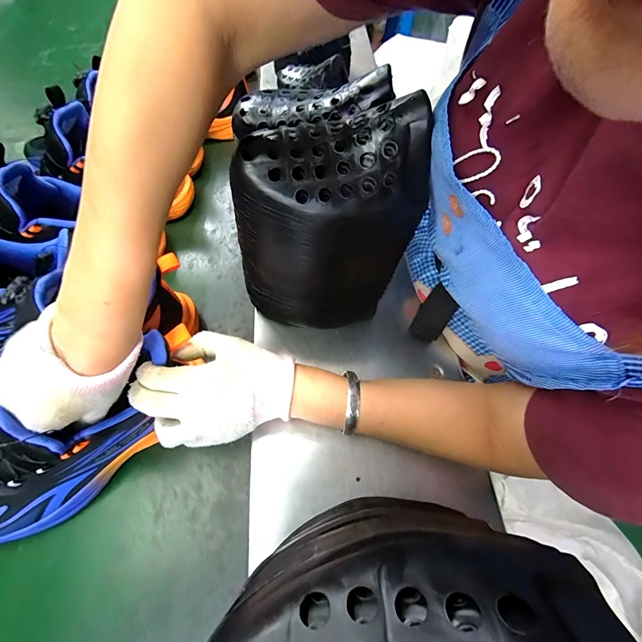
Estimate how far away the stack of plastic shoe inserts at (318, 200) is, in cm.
33.3
